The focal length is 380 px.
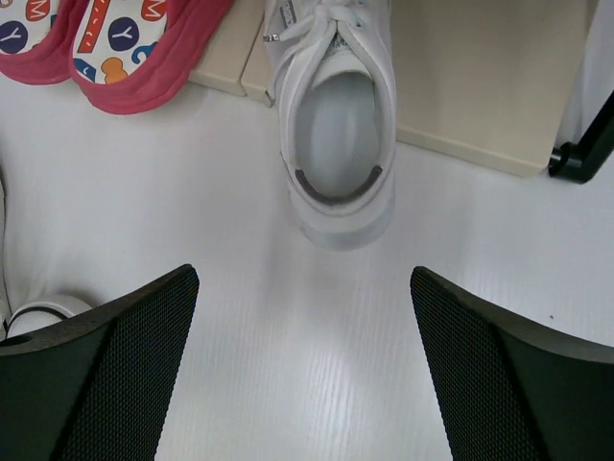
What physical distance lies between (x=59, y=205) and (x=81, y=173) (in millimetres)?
34

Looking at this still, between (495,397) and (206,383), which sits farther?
(206,383)

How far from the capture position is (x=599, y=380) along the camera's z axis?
0.175 feet

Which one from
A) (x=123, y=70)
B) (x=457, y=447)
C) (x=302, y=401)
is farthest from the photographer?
(x=302, y=401)

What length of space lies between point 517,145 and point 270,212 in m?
0.183

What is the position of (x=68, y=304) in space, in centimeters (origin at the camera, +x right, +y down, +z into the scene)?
(-18.6, 5.8, 28.8)

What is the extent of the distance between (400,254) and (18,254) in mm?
328

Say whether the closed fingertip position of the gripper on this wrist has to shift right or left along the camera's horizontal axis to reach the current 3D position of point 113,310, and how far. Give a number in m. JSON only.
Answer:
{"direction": "left", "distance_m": 0.048}

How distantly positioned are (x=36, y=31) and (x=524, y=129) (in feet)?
1.146

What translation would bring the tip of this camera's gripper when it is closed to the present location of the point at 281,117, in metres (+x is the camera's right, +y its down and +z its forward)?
(-0.012, -0.079, 0.055)

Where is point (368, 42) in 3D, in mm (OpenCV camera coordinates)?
(31, -97, 193)

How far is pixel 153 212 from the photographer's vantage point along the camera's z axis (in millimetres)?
314

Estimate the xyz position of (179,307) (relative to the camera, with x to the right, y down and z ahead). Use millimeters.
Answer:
(-45, 27, 131)

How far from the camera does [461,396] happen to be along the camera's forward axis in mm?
101

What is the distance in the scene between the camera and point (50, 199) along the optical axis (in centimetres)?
32.9

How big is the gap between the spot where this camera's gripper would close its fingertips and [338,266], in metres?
0.140

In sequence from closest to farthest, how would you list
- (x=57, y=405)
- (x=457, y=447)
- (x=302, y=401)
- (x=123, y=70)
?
1. (x=57, y=405)
2. (x=457, y=447)
3. (x=123, y=70)
4. (x=302, y=401)

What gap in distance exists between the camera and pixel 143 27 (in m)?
0.258

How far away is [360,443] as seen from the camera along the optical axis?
273 mm

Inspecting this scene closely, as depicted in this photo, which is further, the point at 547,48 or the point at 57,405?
the point at 547,48

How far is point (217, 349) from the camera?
29.5 centimetres

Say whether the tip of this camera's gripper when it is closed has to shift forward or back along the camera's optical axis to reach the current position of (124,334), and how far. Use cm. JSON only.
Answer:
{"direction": "back", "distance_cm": 5.7}

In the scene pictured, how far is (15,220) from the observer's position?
33.2 centimetres

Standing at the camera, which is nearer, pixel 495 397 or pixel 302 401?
pixel 495 397

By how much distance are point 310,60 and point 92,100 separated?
176 mm

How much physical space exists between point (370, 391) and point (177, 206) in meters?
0.211

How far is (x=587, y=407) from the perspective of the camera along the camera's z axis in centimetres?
5.6
